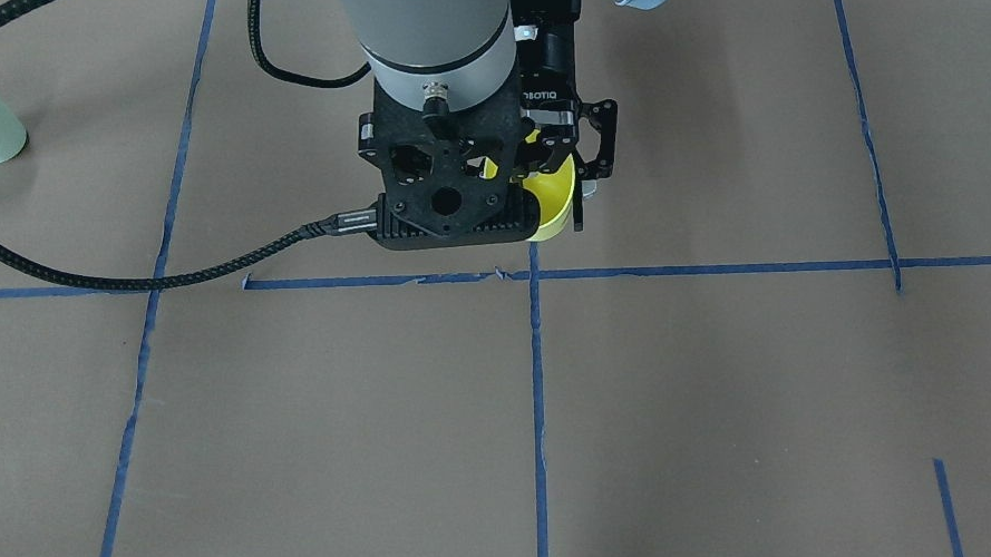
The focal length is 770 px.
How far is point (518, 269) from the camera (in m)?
0.838
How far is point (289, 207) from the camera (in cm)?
85.7
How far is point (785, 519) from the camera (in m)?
0.749
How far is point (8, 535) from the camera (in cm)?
71.4
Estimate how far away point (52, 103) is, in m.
0.892
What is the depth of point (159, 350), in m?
0.785
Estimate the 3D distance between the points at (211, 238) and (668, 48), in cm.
57.4
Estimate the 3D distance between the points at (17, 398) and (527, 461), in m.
0.509
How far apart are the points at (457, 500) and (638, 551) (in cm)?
17.9
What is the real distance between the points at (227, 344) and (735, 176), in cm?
57.6
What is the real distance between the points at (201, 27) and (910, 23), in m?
0.891
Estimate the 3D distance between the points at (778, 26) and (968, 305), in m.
0.401
